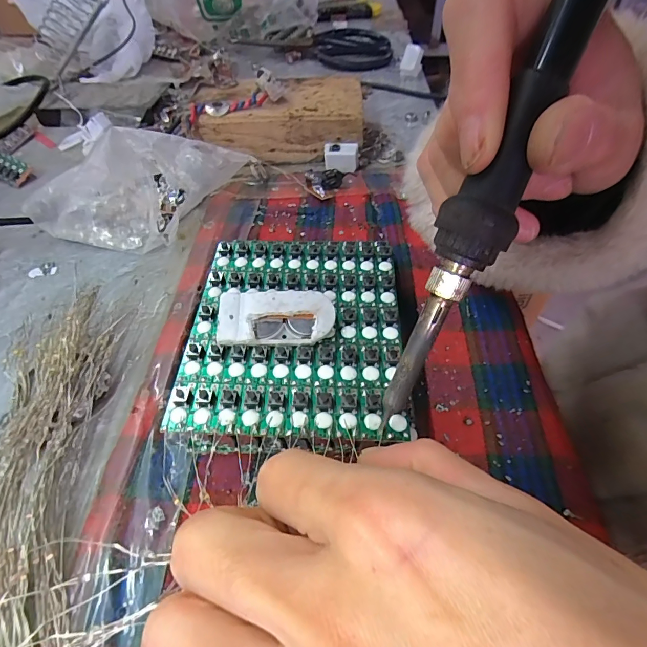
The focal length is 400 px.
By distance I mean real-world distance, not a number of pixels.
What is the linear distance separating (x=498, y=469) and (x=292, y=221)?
0.659 feet

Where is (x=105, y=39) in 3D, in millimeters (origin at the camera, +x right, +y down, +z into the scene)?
(-244, -318, 443)

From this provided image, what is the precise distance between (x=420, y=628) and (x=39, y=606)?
0.140m

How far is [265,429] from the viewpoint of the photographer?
5.94 inches

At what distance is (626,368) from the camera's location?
318 millimetres

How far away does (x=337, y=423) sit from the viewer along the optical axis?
15.2 centimetres

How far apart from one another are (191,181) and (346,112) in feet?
0.451

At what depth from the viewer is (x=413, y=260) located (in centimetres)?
25.3

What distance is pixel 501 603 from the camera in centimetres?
6.2

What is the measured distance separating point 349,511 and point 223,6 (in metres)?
0.591

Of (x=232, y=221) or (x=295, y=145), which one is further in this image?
(x=295, y=145)

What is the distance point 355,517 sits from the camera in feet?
0.243

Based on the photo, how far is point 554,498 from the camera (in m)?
0.159

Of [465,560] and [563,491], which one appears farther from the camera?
[563,491]

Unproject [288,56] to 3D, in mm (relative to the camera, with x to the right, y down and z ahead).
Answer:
(-44, -337, 499)

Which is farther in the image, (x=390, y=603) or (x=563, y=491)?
(x=563, y=491)

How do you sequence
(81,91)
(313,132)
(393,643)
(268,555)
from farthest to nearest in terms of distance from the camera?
1. (81,91)
2. (313,132)
3. (268,555)
4. (393,643)

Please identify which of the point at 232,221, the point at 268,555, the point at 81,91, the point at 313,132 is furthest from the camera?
the point at 81,91

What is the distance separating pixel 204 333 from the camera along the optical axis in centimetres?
17.9

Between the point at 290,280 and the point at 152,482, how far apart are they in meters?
0.108

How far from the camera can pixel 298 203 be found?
294 millimetres

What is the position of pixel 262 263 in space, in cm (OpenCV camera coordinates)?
(-3.2, -3.2, 21.0)

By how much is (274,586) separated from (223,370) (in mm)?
100
